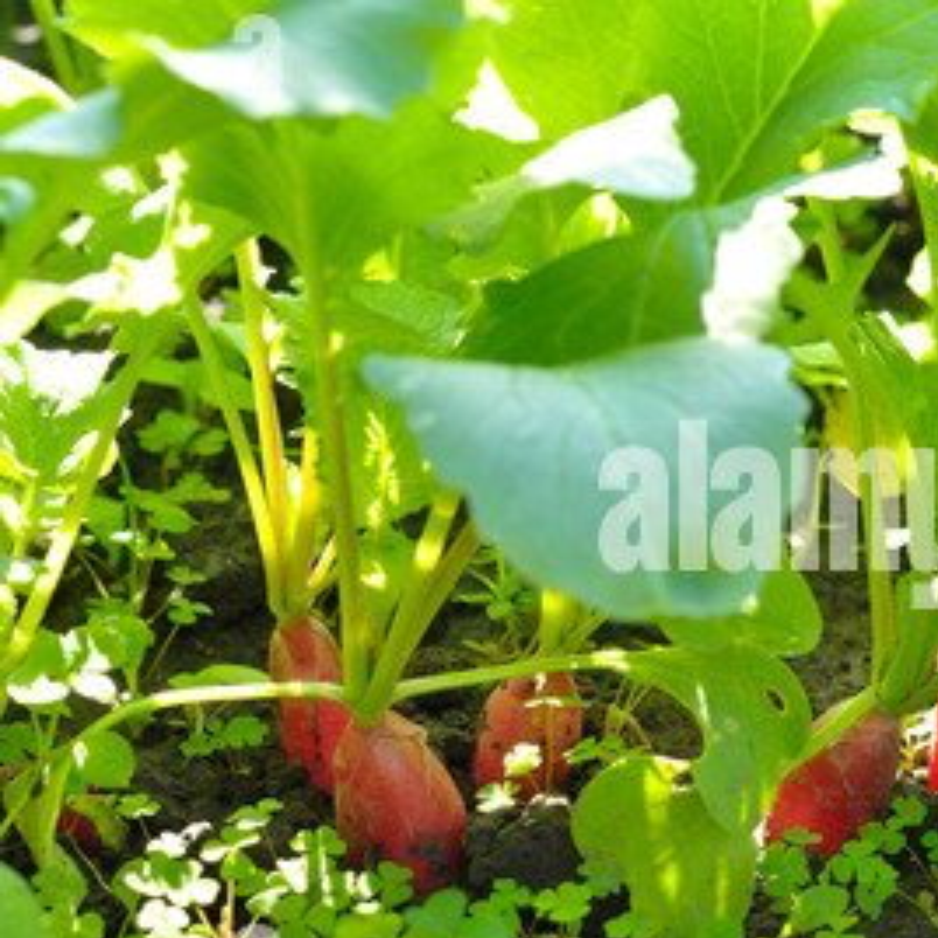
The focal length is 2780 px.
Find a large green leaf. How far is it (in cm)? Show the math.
Position in the image: (614, 463)
Edge pixels: (369, 379), (785, 495)
Span in pixels = √((785 − 369)² + (495 − 379)²) = 432 px
Real span ≈ 8.3 cm
Distance from the camera = focal length × real span / span in pixels = 2780 × 8.3 / 432 = 53.4 cm
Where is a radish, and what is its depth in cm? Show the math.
Position in the image: (397, 803)
Edge pixels: (351, 722), (439, 887)
Span in pixels = √((439 − 351)² + (887 − 722)²) = 187 px
Real span ≈ 4.5 cm
Distance from the camera = focal length × real span / span in pixels = 2780 × 4.5 / 187 = 66.9 cm
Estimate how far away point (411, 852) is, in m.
0.674
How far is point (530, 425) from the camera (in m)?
0.531
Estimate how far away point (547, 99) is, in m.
0.652
